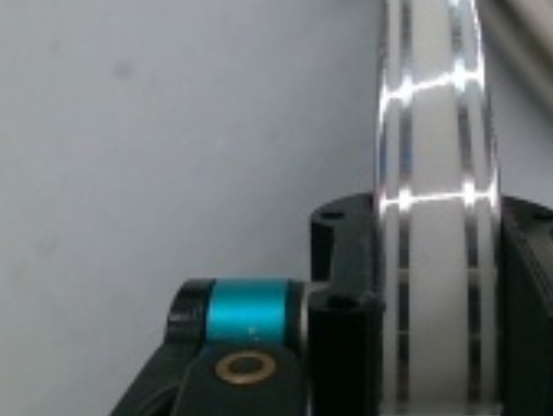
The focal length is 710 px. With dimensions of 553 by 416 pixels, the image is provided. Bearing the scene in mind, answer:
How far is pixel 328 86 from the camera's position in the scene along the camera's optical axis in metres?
0.149

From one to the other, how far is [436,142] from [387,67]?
0.50 inches

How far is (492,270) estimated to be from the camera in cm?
8.2

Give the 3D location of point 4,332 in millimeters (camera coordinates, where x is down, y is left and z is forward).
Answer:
(24, 52, 144)

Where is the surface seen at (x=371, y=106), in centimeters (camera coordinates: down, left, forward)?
(-2.1, -2.0, 14.6)

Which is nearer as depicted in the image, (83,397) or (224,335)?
(224,335)

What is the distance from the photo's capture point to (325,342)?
7.1cm

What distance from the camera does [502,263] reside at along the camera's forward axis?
0.082 m

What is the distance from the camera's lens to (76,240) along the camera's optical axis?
14.8 centimetres

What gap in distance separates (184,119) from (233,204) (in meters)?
0.022

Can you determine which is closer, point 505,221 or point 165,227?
point 505,221

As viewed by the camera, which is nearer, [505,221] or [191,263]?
[505,221]

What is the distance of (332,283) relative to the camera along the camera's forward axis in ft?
0.245

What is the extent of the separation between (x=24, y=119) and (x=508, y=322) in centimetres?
11.7

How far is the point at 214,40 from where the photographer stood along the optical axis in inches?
6.17

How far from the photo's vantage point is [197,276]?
141 mm

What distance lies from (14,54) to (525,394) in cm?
13.4

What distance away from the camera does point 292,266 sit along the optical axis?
0.138m

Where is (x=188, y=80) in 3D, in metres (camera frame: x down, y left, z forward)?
(-0.027, 0.018, 0.155)

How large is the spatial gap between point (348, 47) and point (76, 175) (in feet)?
0.204

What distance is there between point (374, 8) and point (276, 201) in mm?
48
